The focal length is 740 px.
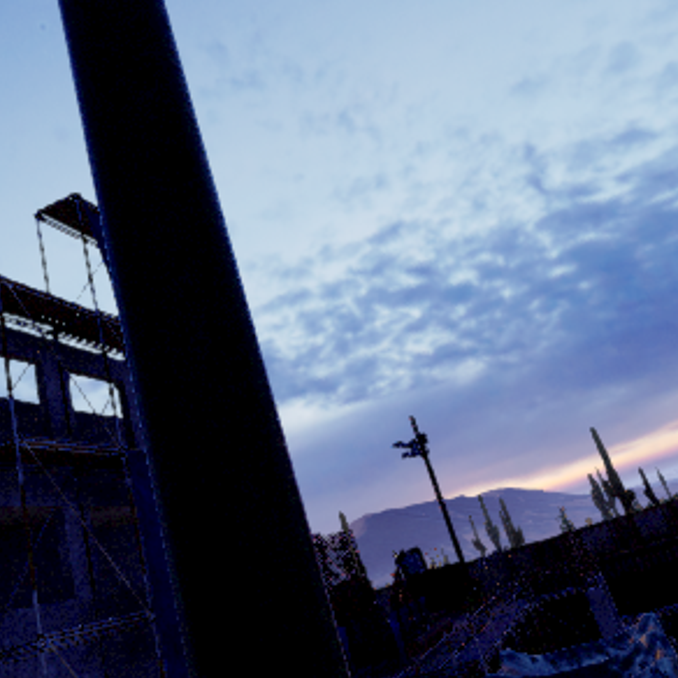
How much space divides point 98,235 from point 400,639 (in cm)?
2039

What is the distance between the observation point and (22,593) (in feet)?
73.6

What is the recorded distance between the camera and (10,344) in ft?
63.1

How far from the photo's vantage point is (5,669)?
15.9 m

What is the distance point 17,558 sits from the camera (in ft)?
74.4

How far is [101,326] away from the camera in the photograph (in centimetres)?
2176

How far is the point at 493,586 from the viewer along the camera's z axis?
48052 millimetres

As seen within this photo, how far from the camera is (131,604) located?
67.6ft

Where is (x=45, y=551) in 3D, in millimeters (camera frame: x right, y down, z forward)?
(-9453, 6568, 23920)

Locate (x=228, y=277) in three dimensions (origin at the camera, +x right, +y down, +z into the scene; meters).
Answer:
(-0.30, -0.17, 1.92)

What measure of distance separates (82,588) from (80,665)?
1.71 meters

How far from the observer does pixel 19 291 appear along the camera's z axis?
1815cm

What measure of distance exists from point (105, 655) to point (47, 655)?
1.87m

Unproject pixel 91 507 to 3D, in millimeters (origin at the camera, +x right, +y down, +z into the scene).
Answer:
(-6814, 4418, 20384)

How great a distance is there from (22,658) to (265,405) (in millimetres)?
17032

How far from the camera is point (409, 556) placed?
5581cm
